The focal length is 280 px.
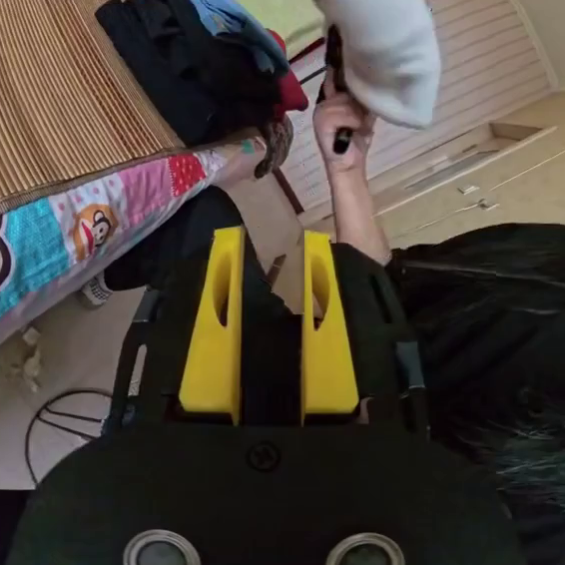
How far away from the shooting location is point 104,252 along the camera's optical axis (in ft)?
1.039

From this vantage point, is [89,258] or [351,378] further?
[89,258]

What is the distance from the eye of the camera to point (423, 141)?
1978 mm

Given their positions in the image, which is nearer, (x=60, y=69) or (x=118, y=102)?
(x=60, y=69)

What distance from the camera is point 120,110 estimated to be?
0.331 meters

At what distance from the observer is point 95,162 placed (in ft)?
0.934

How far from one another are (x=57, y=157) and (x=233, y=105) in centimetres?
31.4

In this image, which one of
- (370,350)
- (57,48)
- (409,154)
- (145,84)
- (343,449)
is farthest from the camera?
(409,154)

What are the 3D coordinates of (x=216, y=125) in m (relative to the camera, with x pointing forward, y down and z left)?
(0.455, -0.285, 0.123)

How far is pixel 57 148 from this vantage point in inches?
9.41

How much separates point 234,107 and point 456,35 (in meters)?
2.418

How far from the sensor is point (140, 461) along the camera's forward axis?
0.048 metres

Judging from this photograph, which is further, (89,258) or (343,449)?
(89,258)

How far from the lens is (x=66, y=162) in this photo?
24.9 centimetres

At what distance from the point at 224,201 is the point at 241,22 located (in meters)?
0.338

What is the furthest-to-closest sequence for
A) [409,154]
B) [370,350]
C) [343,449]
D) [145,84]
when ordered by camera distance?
[409,154]
[145,84]
[370,350]
[343,449]

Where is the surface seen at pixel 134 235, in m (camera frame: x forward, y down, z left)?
(0.370, -0.063, 0.215)

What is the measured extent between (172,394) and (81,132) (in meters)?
0.375

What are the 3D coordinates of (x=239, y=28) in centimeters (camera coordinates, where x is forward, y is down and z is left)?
(33.9, -41.5, 7.2)

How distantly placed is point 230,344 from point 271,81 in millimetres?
553

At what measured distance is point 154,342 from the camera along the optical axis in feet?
0.249

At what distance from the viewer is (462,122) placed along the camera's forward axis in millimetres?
1810

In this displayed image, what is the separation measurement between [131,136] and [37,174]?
16.9 centimetres
